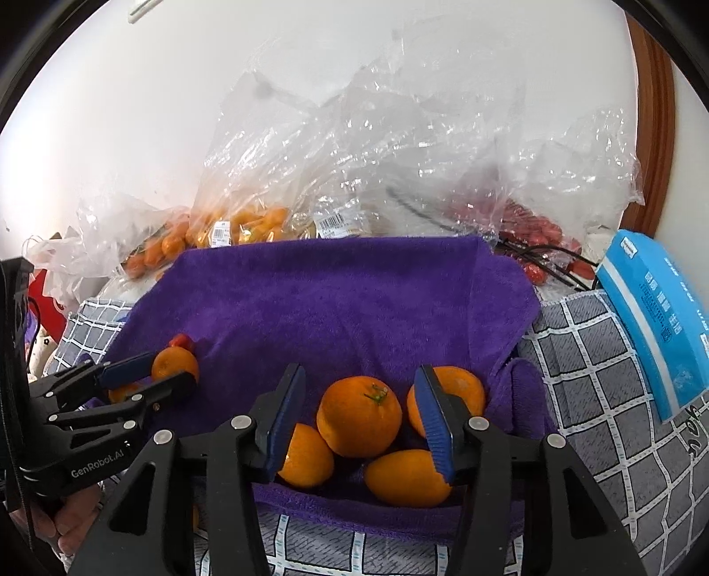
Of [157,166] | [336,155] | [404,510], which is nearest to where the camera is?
[404,510]

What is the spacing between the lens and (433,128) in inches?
6.88

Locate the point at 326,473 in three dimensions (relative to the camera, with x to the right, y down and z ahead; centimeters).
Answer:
(-1.7, 8.5, 11.5)

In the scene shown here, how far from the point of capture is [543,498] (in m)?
0.043

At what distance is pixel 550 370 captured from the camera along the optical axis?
0.154m

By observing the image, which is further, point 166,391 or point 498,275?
point 498,275

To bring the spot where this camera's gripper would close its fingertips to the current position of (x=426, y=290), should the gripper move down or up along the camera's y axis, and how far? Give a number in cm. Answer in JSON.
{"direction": "up", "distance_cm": 4.6}

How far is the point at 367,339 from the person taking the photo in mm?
195

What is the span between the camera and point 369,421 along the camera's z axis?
11.8 cm

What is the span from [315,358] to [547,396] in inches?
6.46

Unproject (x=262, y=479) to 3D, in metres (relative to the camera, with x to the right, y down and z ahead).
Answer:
(-0.027, 0.050, 0.062)

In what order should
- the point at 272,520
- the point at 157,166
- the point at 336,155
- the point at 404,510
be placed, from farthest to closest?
the point at 157,166 > the point at 336,155 > the point at 272,520 > the point at 404,510

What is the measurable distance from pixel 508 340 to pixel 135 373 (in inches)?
10.32

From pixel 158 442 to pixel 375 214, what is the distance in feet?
0.778

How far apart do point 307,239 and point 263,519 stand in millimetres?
228

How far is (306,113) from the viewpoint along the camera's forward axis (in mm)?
259

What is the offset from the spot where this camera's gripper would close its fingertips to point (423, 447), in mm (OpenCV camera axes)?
(33, 43, 1)

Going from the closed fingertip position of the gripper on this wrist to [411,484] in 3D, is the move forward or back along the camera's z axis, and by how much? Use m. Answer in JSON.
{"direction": "back", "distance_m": 0.031}

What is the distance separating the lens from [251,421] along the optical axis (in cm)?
7.5

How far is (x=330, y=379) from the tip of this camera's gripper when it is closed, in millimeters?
53

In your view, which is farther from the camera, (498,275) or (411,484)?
(498,275)

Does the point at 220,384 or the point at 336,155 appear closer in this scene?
the point at 220,384

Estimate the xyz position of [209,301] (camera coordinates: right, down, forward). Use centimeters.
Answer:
(-15.5, -0.1, 25.0)

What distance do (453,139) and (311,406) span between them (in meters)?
0.215

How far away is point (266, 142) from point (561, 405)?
382 millimetres

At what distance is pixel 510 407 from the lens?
0.114m

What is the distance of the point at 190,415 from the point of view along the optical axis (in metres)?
0.159
